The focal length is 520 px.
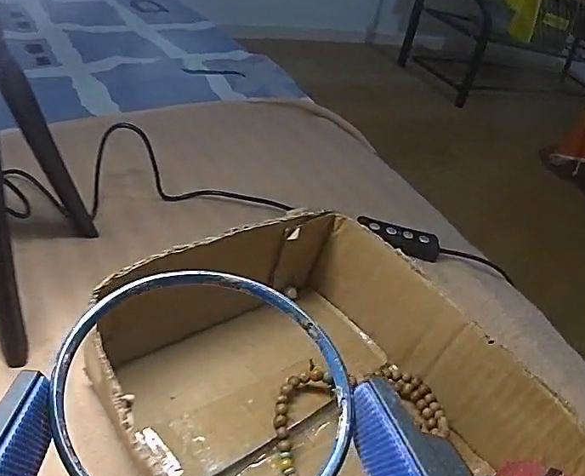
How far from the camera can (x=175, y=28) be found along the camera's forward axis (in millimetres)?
755

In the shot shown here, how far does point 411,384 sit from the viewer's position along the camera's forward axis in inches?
11.32

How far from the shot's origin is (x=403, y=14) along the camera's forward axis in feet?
6.674

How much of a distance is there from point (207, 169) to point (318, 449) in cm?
25.8

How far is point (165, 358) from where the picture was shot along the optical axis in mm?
266

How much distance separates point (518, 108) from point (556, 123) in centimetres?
18.8

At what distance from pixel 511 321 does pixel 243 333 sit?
0.214 metres

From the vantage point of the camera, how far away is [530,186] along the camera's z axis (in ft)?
4.520

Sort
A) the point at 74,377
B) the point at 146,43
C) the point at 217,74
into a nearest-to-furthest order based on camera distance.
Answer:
the point at 74,377 < the point at 217,74 < the point at 146,43

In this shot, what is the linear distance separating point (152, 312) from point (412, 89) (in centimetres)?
163.1

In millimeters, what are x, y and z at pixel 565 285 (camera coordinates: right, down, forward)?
(612, 100, 1049)

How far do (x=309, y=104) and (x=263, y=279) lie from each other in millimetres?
322

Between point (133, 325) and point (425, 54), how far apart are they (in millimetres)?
2085

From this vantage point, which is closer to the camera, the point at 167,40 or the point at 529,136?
the point at 167,40

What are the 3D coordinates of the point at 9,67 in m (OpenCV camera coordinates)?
(-0.137, -0.086, 0.223)

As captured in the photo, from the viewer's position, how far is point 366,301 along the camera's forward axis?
31.3 cm

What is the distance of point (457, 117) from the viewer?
1625mm

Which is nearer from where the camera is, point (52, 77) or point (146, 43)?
point (52, 77)

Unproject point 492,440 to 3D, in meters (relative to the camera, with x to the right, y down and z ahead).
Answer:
(0.116, 0.110, 0.263)

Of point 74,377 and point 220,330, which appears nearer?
point 74,377

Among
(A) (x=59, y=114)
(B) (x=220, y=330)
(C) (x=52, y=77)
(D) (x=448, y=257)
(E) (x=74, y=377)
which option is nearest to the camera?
(E) (x=74, y=377)

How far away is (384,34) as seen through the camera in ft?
6.718

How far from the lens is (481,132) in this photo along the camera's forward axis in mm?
1578
